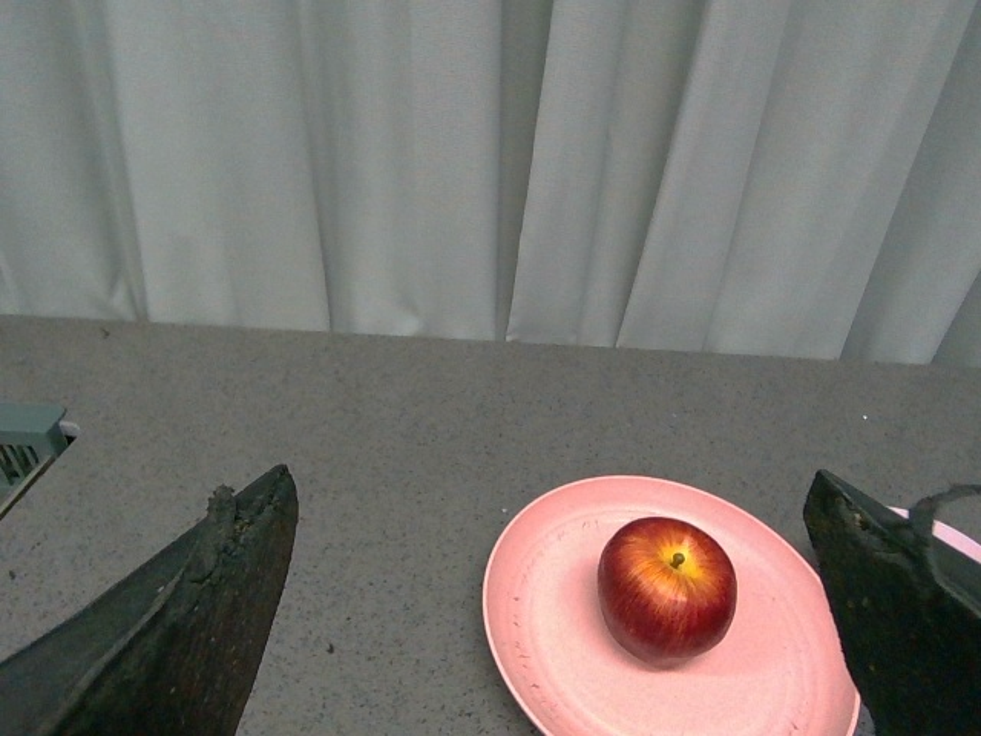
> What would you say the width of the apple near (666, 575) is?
Best guess: 7.7 centimetres.
